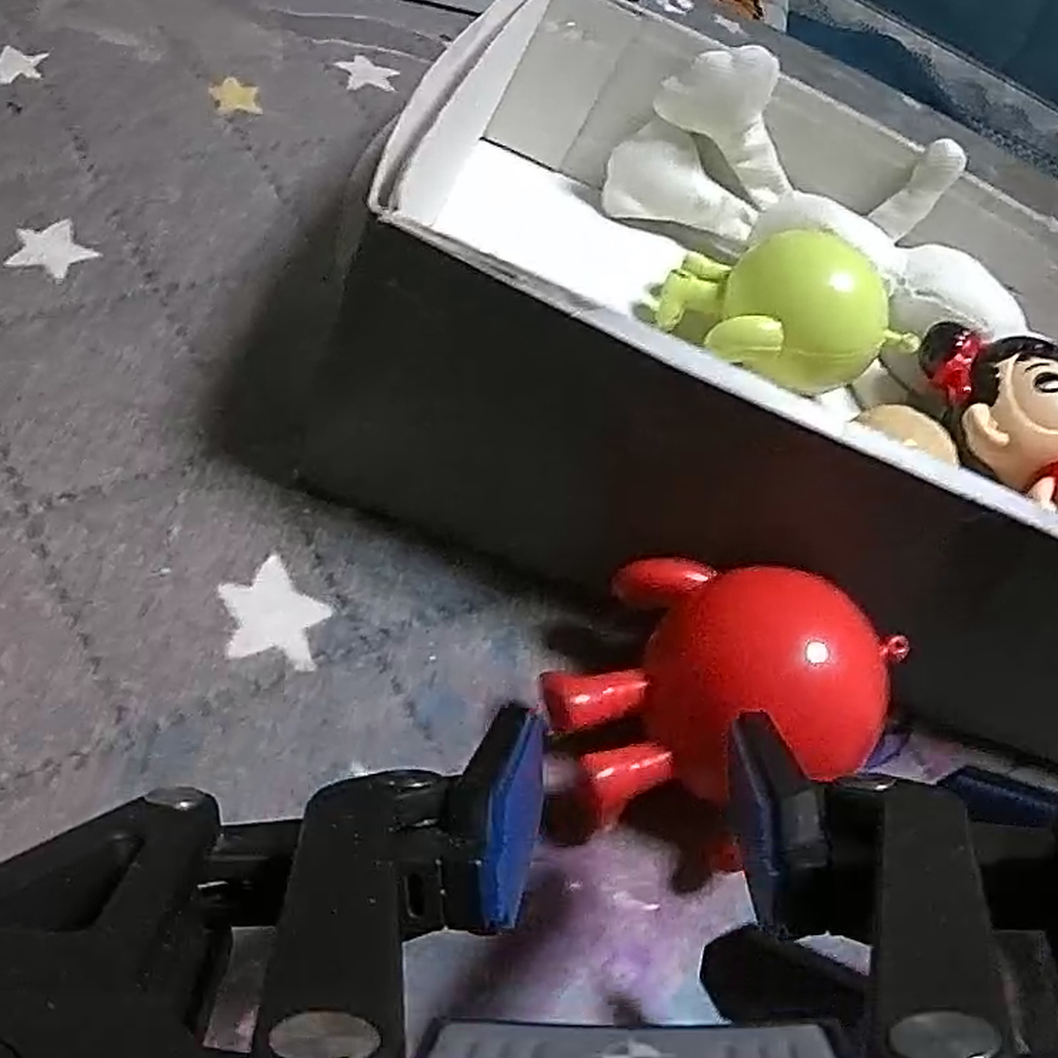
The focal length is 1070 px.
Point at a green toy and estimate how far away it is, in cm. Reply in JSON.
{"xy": [798, 316], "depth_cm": 29.1}
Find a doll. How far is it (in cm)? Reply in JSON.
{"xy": [1028, 424], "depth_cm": 30.0}
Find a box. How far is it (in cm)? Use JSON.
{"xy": [497, 399], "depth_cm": 20.1}
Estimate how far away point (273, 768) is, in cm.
18.0
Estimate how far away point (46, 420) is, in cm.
20.5
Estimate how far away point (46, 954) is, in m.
0.063
